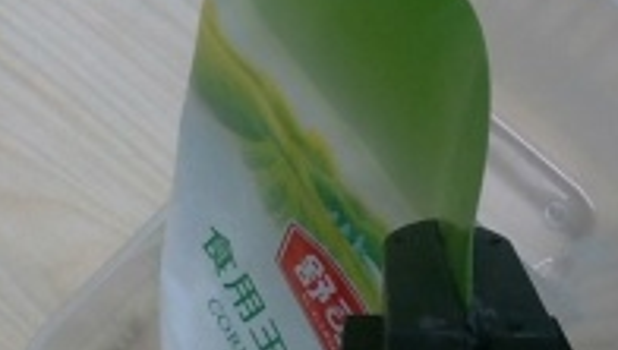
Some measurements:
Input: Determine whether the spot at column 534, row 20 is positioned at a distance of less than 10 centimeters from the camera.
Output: Nope.
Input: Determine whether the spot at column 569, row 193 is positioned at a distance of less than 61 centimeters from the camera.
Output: Yep.
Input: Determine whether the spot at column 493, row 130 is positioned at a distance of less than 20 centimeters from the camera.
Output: Nope.
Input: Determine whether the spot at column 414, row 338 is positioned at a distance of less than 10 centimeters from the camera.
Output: Yep.
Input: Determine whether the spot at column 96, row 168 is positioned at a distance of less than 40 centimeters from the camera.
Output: Yep.
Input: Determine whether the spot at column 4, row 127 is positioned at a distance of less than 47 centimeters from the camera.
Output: Yep.
